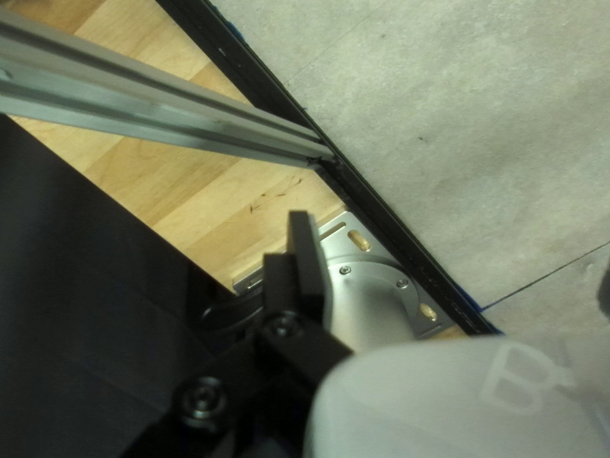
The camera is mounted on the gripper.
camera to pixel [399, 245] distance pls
18.1 in.
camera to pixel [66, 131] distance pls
14.3 in.
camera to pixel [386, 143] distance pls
16.0 in.
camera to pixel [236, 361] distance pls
4.1 in.
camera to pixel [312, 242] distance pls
5.1 in.
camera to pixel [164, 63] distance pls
13.5 in.
